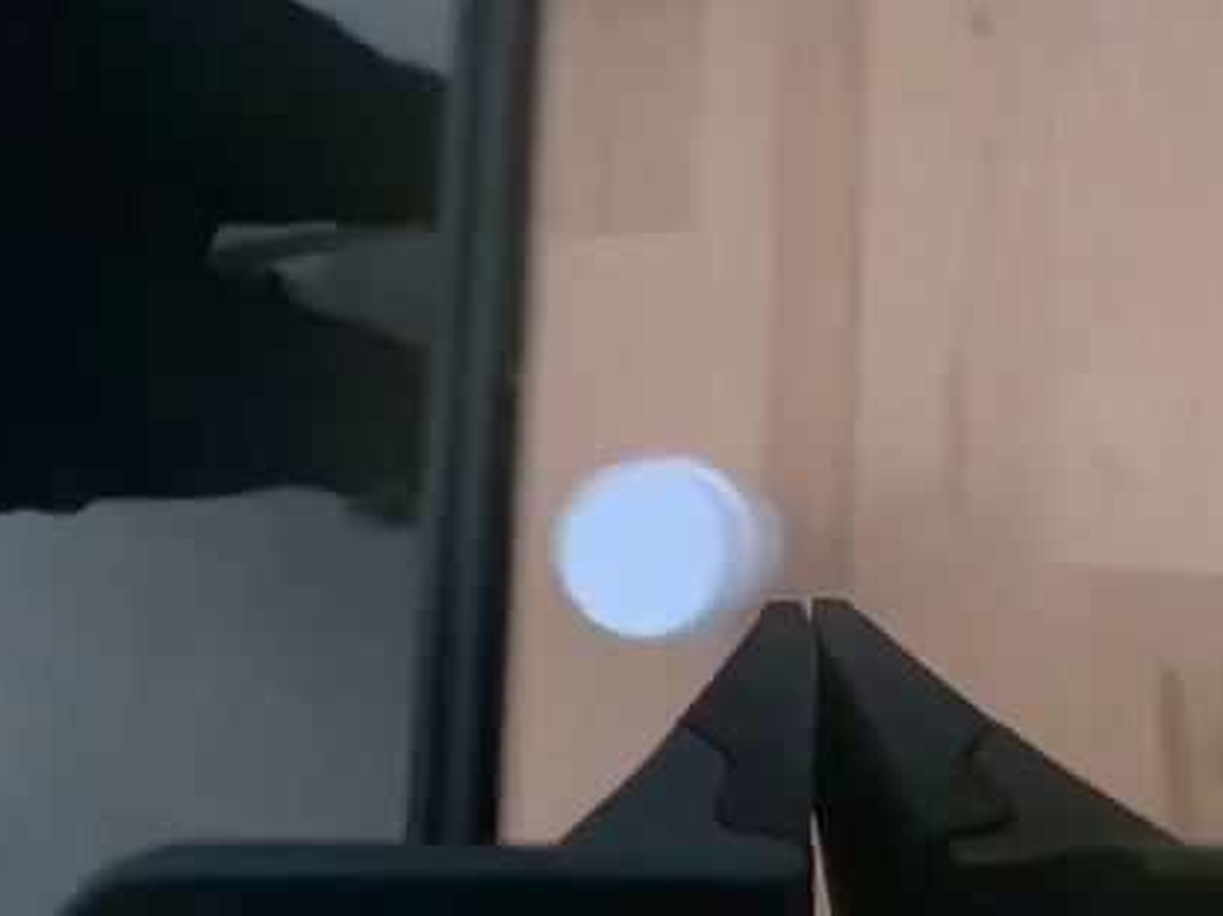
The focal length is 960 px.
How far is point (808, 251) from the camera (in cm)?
25.6
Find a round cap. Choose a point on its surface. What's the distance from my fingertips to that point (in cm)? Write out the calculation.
Where the fingertips would meet: at (803, 643), depth ≈ 10.9 cm
Round cap: at (652, 549), depth ≈ 18.7 cm
Ahead = object depth - fingertip depth = 18.7 - 10.9 = 7.8 cm
Right of the fingertips ≈ -2.2 cm
Down from the fingertips ≈ -0.5 cm
Distance = √(ahead² + right² + down²) = √(7.8² + (-2.2)² + (-0.5)²) = 8.1 cm
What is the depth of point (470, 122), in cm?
27.6
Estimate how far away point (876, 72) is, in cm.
25.4
